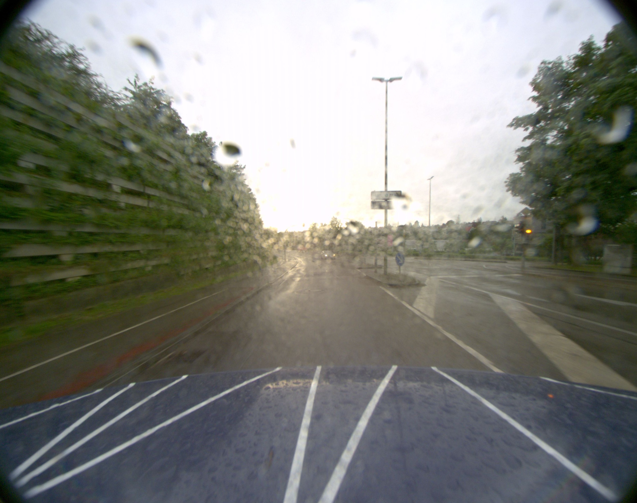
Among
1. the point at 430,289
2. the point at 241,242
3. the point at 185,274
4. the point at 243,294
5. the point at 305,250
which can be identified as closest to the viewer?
the point at 243,294

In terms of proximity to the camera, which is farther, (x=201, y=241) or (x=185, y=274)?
(x=201, y=241)

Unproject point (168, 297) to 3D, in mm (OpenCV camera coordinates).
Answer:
(-5247, 1512, 7773)

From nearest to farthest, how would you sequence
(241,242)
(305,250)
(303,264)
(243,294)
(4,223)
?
(4,223)
(243,294)
(241,242)
(303,264)
(305,250)

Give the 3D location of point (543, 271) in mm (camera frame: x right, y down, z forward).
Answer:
(14102, 1114, 14084)

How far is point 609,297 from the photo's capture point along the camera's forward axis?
7.06 metres

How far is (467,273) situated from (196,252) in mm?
15676

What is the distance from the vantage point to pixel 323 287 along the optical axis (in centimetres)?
991

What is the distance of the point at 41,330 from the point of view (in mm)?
4544

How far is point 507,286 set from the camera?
365 inches

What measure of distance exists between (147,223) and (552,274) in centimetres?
1986

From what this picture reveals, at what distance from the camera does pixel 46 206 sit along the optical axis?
546 cm

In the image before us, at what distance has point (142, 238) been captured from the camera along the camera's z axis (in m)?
7.97

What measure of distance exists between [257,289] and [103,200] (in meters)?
5.76

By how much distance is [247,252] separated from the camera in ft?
73.1

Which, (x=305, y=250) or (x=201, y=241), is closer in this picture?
(x=201, y=241)

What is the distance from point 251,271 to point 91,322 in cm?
1283

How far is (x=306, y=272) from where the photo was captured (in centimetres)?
1744

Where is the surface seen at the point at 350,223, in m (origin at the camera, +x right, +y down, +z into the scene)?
(7.25, -7.36, 53.21)

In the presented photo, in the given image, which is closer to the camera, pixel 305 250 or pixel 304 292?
pixel 304 292

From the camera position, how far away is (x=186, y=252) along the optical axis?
1038cm

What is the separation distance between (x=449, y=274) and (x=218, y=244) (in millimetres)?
15220

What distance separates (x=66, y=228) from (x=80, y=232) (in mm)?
437
